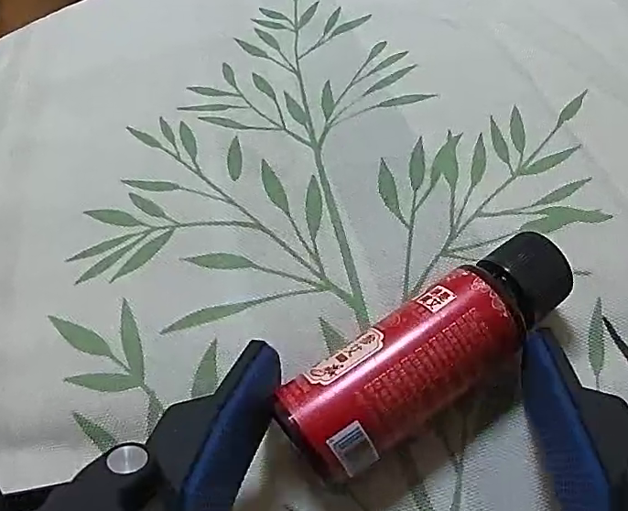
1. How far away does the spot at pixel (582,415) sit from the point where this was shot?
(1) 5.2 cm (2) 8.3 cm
(2) 8.3 cm
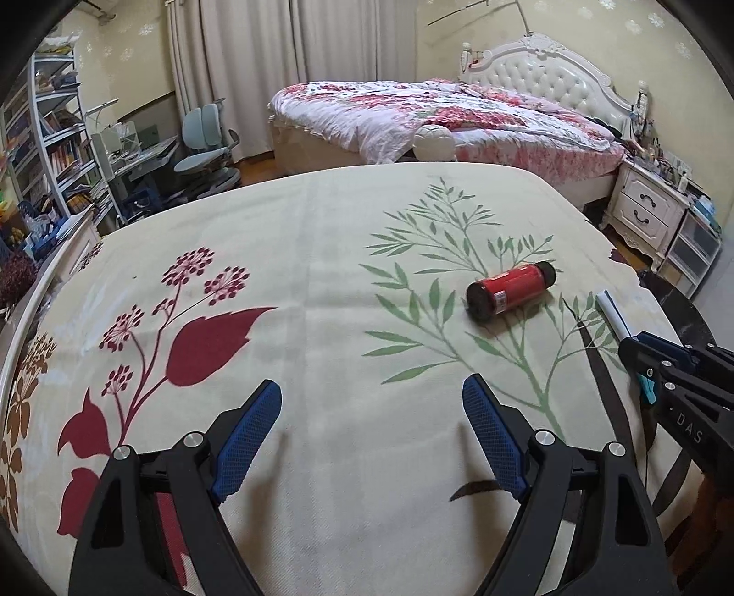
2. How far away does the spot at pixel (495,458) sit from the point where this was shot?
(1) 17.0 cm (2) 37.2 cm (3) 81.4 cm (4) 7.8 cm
(4) 7.8 cm
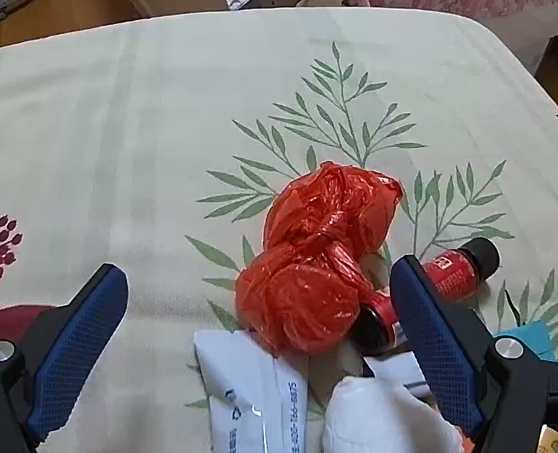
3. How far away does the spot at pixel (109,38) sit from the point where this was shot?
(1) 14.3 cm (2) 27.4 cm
(2) 27.4 cm
